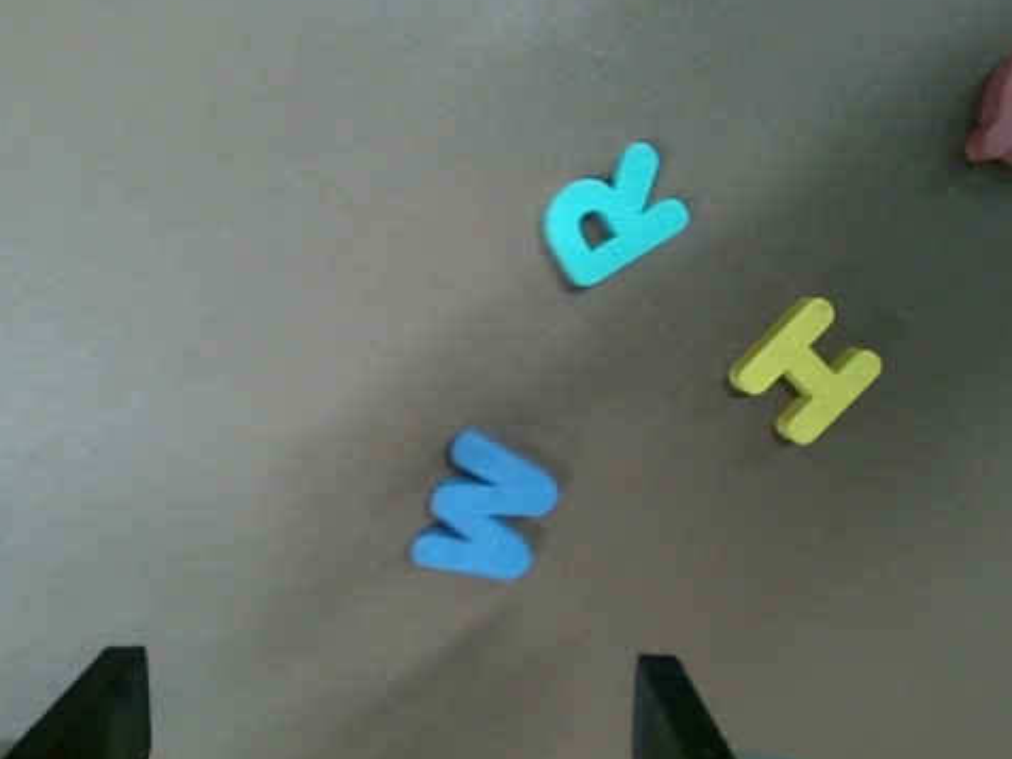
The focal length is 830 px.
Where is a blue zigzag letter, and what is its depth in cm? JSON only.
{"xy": [473, 543], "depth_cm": 22.2}
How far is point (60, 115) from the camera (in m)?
0.203
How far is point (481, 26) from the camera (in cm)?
20.6
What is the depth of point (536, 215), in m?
0.215
